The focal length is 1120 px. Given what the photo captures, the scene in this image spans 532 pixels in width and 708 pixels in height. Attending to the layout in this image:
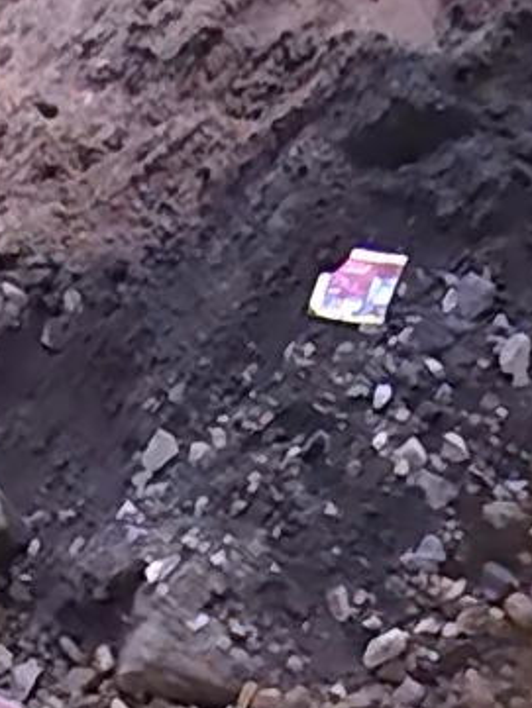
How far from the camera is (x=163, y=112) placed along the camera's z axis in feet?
5.246

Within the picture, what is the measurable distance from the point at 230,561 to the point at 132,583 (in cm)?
10.8

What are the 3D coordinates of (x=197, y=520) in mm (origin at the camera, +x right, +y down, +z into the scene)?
(-73, 176, 1165)

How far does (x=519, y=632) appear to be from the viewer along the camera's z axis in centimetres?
105.6

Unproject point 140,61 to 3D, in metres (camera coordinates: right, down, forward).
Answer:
(-0.182, -0.411, 1.679)

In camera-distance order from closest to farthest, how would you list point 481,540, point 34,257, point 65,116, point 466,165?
point 481,540 < point 466,165 < point 34,257 < point 65,116

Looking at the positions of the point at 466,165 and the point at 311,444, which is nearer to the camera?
the point at 311,444

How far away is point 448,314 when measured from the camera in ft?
3.986

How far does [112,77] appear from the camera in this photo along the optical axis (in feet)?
5.577

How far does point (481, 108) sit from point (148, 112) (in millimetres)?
490

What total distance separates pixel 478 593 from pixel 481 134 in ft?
1.833

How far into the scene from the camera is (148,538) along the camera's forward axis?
1.168 m

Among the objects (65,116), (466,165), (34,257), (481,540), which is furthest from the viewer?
(65,116)

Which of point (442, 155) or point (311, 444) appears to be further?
point (442, 155)

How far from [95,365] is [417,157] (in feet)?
1.465

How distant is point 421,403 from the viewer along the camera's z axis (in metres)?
1.172

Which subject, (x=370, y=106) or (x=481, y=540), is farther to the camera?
(x=370, y=106)

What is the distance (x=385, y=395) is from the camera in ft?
3.903

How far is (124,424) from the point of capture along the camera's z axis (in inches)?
50.69

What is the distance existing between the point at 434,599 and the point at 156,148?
77.5cm

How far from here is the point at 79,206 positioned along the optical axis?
1.506m

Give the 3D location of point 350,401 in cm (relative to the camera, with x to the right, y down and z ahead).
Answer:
(9.0, 5.2, 120.0)

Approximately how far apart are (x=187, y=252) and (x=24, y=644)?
524 millimetres
